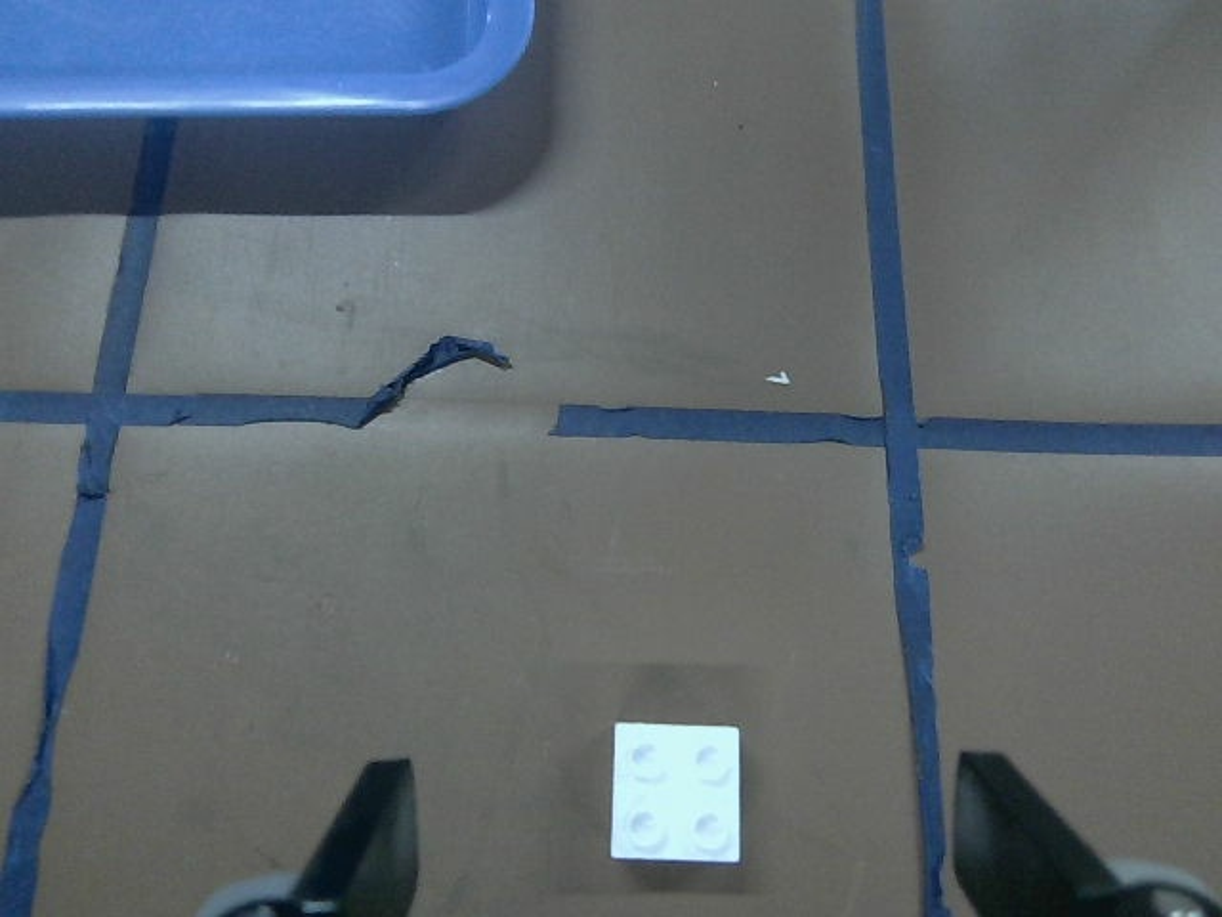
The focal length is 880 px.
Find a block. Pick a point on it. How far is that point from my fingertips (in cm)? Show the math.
Where the fingertips would meet: at (682, 784), depth: about 16.0 cm
Block: at (676, 772), depth: about 21.8 cm
Forward = object depth - fingertip depth = 21.8 - 16.0 = 5.8 cm
Right of the fingertips: about 0.3 cm
Down from the fingertips: about 1.9 cm
Total distance = sqrt(forward^2 + right^2 + down^2) = sqrt(5.8^2 + 0.3^2 + 1.9^2) = 6.1 cm
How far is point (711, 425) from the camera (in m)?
0.27
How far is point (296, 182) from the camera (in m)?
0.29
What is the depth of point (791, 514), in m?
0.26
